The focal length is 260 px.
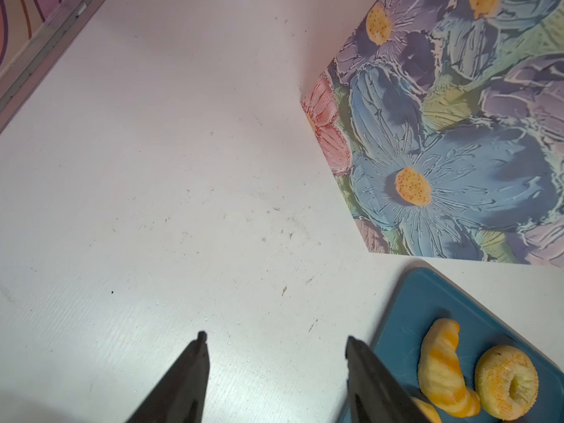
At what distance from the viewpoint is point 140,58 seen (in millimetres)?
283

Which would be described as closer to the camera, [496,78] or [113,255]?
[496,78]

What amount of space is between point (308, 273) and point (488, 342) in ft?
0.998

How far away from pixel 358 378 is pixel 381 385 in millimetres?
13

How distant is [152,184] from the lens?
0.277 meters

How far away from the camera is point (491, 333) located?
39.8 cm

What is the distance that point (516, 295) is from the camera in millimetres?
423

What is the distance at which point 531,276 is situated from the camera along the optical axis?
1.426 ft

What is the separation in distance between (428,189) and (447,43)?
101 millimetres

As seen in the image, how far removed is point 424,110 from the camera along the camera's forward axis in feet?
0.626

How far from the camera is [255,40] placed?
0.323m

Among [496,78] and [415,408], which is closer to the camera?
[415,408]

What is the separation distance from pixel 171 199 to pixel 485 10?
284mm

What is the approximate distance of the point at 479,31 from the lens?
0.479 ft

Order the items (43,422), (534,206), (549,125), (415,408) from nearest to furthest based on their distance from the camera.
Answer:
1. (415,408)
2. (549,125)
3. (534,206)
4. (43,422)

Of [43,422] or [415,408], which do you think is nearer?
[415,408]

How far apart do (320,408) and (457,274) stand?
0.863 feet

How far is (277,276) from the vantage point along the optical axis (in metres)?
0.311

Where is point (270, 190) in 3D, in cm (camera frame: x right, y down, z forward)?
(-1.5, -2.4, 31.6)

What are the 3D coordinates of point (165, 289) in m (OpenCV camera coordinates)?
(-0.126, 0.079, 0.274)

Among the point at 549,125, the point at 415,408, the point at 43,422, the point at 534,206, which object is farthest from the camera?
the point at 43,422

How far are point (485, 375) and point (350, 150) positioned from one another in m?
0.352

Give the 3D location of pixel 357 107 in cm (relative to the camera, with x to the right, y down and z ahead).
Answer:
(7.1, -9.2, 24.7)
